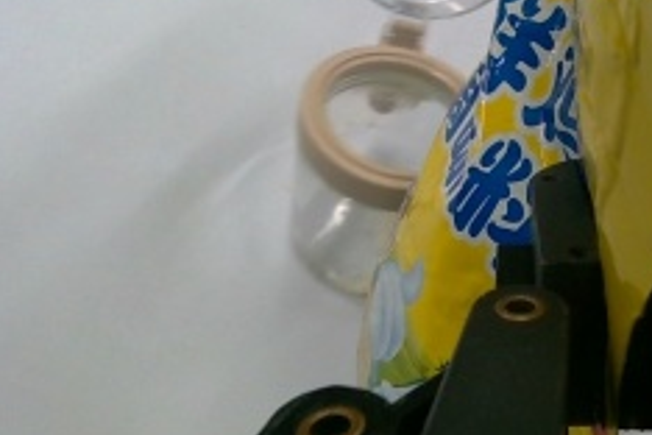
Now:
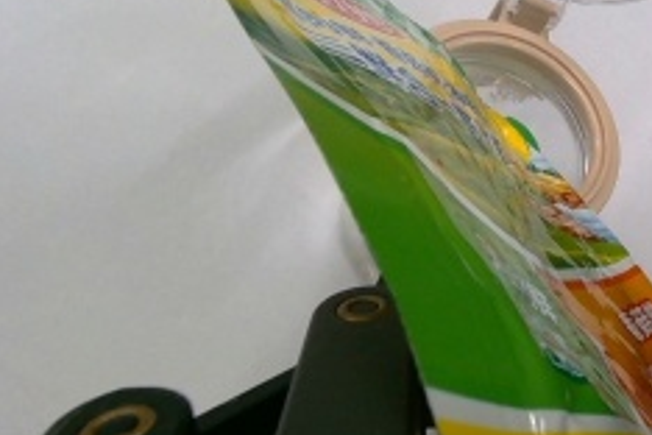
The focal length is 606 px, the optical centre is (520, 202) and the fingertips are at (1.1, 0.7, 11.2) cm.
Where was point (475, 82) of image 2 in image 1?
[379, 99]
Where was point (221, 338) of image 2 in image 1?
[209, 343]
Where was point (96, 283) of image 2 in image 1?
[96, 316]
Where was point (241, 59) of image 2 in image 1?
[185, 125]
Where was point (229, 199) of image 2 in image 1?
[197, 233]
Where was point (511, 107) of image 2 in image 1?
[409, 113]
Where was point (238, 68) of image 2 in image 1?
[184, 132]
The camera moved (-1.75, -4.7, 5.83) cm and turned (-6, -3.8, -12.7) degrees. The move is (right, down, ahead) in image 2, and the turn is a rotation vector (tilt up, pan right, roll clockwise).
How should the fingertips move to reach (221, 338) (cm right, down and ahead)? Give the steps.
In image 1: (209, 343)
Lens distortion: small
With the camera's turn undone = (209, 343) rotated by (6, 3.8, 12.7) degrees = (246, 211)
Parallax in y = 211 - 338 = -127 px
Pixels from centre = 211 - 202 = 9 px
Depth = (focal length * move down - pixels from centre * move ahead) / parallax = (606 * (-4.7) - 9 * 5.83) / (-127) = (-2848.2 - 52.47) / (-127) = -2900.67 / (-127) = 22.8 cm
Right of the camera: about -11.4 cm
Down from the camera: about 5.2 cm
From the fingertips = (right, down, depth) - fingertips = (-11.4, 5.2, 22.8) - (1.1, 0.7, 11.2) = (-12.5, 4.5, 11.6) cm
Between the fingers? no
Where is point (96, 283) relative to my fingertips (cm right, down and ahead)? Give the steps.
In image 1: (96, 316)
Lens distortion: small
With the camera's turn undone = (96, 316) rotated by (6, 3.8, 12.7) degrees = (148, 162)
Parallax in y = 162 - 283 = -121 px
Pixels from centre = 162 - 202 = -40 px
Depth = (focal length * move down - pixels from centre * move ahead) / parallax = (606 * (-4.7) - (-40) * 5.83) / (-121) = (-2848.2 - (-233.2)) / (-121) = -2615 / (-121) = 21.6 cm
Right of the camera: about -15.3 cm
Down from the camera: about 2.9 cm
From the fingertips = (right, down, depth) - fingertips = (-15.3, 2.9, 21.6) - (1.1, 0.7, 11.2) = (-16.4, 2.2, 10.4) cm
Between the fingers? no
